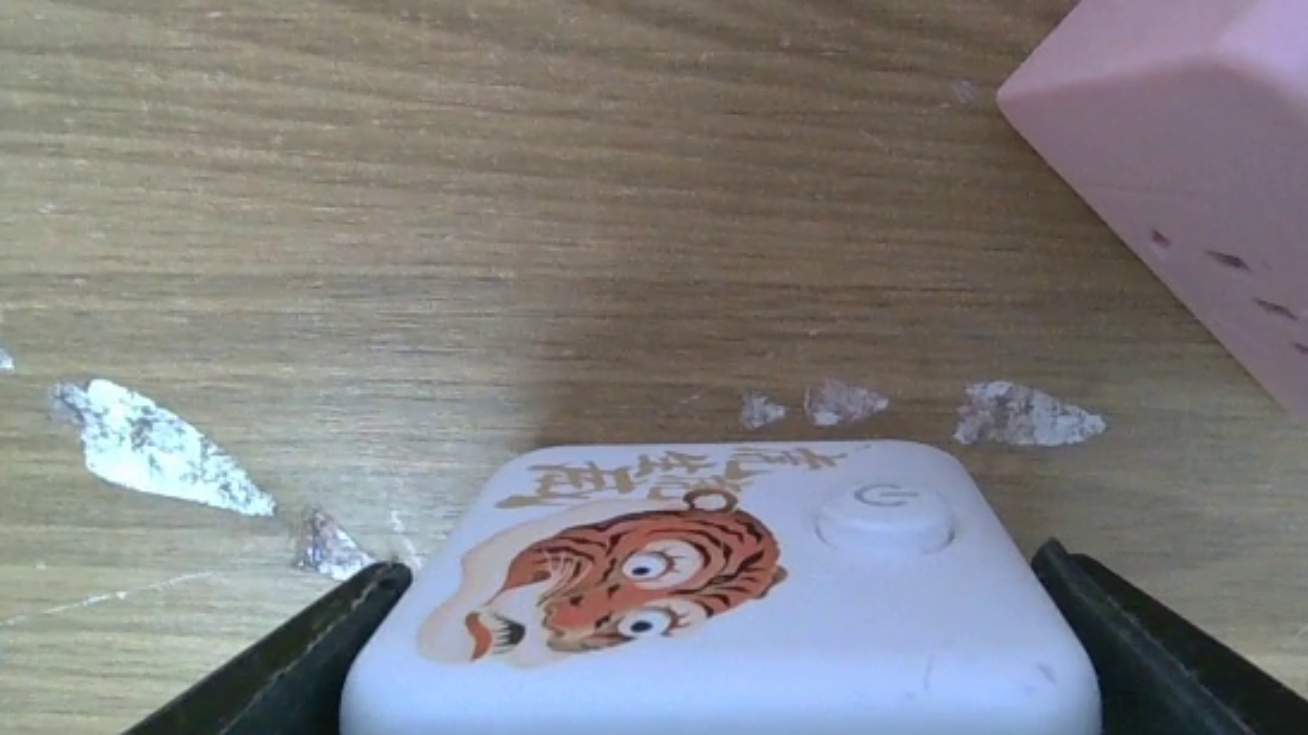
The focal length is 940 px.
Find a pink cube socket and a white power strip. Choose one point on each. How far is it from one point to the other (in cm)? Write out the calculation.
Pink cube socket: at (1261, 99), depth ≈ 5.6 cm
White power strip: at (748, 650), depth ≈ 6.7 cm
Difference in the image plane ≈ 4.9 cm
Depth difference = 6.7 − 5.6 = 1.1 cm
Distance = √(difference in the image plane² + depth difference²) = √(4.9² + 1.1²) = 5.0 cm
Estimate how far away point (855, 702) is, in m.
0.063
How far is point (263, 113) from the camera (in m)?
0.112
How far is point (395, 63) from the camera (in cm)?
11.1
